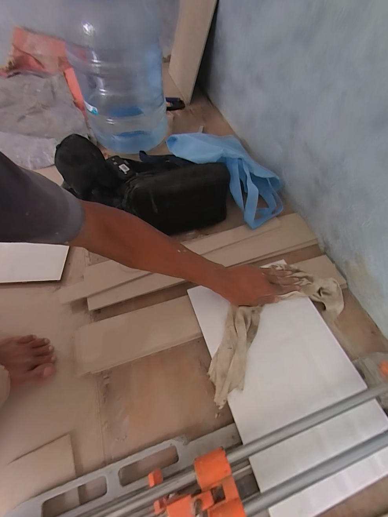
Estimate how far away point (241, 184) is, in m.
0.578
